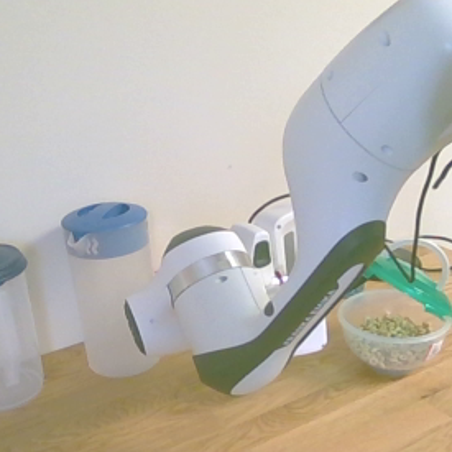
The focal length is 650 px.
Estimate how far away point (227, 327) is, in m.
0.636
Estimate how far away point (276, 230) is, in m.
0.774
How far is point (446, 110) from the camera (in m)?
0.448
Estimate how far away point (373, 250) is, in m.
0.539
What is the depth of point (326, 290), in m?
0.553
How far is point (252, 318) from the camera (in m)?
0.638
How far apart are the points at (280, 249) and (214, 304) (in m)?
0.177
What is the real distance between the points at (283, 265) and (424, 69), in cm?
39.7
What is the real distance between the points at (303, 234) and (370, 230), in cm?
5.5
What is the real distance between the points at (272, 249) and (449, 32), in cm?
38.6
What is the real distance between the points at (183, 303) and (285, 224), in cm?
18.4
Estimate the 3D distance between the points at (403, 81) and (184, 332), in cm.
38.6
